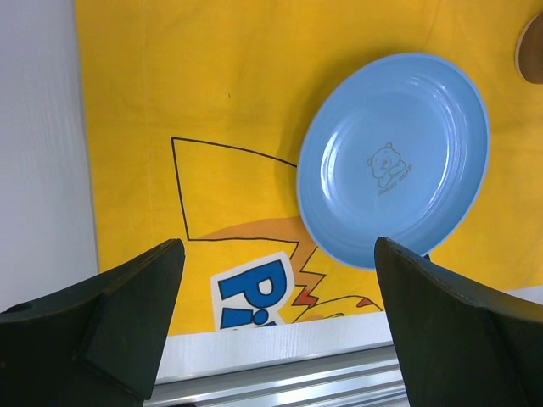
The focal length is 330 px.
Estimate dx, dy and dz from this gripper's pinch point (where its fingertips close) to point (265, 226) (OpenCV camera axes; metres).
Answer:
(-0.011, 0.002, 0.160)

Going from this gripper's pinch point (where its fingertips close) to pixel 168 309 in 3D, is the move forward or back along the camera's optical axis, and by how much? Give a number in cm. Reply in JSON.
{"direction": "back", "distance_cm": 2.0}

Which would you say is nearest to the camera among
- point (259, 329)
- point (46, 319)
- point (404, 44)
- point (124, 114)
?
point (46, 319)

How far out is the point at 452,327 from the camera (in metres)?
0.082

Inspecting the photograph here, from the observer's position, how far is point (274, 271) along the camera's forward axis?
1.079ft

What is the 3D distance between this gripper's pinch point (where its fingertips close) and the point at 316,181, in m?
0.158

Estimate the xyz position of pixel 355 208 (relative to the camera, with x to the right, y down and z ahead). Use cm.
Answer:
(7.8, 0.4, 32.6)

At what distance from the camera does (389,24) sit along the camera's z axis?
0.278 m

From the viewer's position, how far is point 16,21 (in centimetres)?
21.1

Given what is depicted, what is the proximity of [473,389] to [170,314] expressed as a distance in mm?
105

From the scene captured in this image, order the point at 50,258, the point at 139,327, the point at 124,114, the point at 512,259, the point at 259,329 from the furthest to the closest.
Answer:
the point at 512,259
the point at 259,329
the point at 50,258
the point at 124,114
the point at 139,327

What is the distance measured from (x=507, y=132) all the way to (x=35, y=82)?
17.05 inches

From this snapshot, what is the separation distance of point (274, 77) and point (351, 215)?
0.150m

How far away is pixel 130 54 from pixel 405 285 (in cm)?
23.3

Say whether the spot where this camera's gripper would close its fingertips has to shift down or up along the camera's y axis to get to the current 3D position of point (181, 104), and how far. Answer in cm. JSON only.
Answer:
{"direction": "up", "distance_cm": 9.5}

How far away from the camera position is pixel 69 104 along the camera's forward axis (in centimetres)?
23.4

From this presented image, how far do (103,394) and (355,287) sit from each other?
12.32 inches

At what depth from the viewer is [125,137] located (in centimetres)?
25.0

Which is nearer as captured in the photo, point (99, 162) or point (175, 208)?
point (99, 162)

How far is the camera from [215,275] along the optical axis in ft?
1.023

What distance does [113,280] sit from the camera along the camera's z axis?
95 mm

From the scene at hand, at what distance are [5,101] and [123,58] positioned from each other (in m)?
0.083

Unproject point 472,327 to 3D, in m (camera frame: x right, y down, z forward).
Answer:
(0.044, 0.028, 0.073)

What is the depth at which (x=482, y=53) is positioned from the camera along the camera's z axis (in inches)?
12.31

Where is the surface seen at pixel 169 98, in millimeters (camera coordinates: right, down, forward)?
(-81, -80, 250)

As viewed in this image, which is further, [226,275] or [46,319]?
[226,275]

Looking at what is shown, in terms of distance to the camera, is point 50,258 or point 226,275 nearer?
point 50,258
